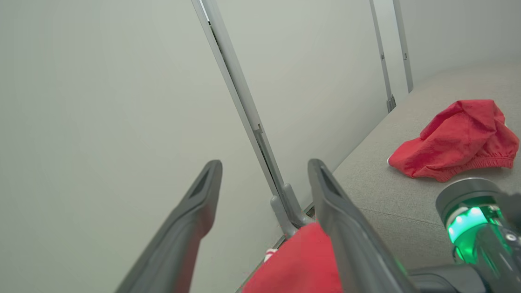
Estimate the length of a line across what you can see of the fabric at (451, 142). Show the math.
Physical span: about 12.0 cm
Edges: (445, 109), (458, 172)
Apparent span = sqrt((458 - 445)^2 + (172 - 109)^2) = 64 px
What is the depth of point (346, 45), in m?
1.133
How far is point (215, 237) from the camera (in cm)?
66.8
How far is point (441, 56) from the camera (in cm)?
116.5
